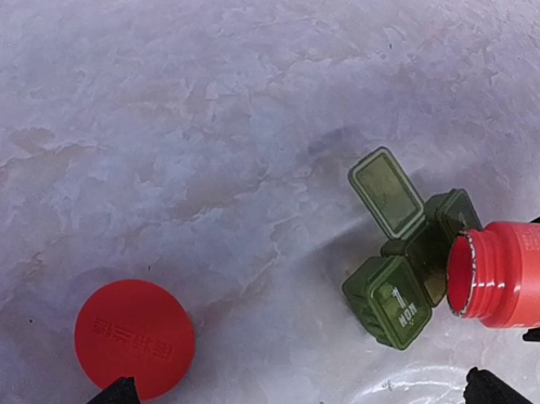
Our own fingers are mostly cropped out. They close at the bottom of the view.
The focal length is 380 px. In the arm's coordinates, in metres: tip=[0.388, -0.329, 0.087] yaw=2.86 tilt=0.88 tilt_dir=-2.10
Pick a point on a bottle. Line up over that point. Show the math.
Bottle: at (515, 274)
Spot straight below the gripper: (255, 384)
Error right in the image ≈ 0.096 m
Error up in the image ≈ 0.038 m
Image right, in the arm's axes = (cos(yaw), sin(yaw)) = (cos(2.86), sin(2.86)) = (-0.961, 0.278)
Image up, in the arm's axes = (-sin(yaw), cos(yaw)) = (-0.278, -0.961)
Move = error right * image right + error up * image up = 0.096 * (-0.961, 0.278) + 0.038 * (-0.278, -0.961) = (-0.103, -0.010) m
Target = tip + move = (0.388, -0.329) + (-0.103, -0.010) = (0.285, -0.339) m
Length of the move = sqrt((-0.103)^2 + (-0.010)^2) = 0.103 m
Lined up before the move (within 0.02 m)? 0.103 >= 0.02, so no
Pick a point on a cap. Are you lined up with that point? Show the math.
Cap: at (135, 331)
Spot straight below the gripper: (255, 384)
Error right in the image ≈ -0.053 m
Error up in the image ≈ 0.020 m
Image right, in the arm's axes = (cos(yaw), sin(yaw)) = (cos(2.86), sin(2.86)) = (-0.961, 0.278)
Image up, in the arm's axes = (-sin(yaw), cos(yaw)) = (-0.278, -0.961)
Move = error right * image right + error up * image up = -0.053 * (-0.961, 0.278) + 0.020 * (-0.278, -0.961) = (0.045, -0.034) m
Target = tip + move = (0.388, -0.329) + (0.045, -0.034) = (0.433, -0.363) m
Length of the move = sqrt(0.045^2 + (-0.034)^2) = 0.056 m
Lined up (within 0.02 m)? 0.056 >= 0.02, so no
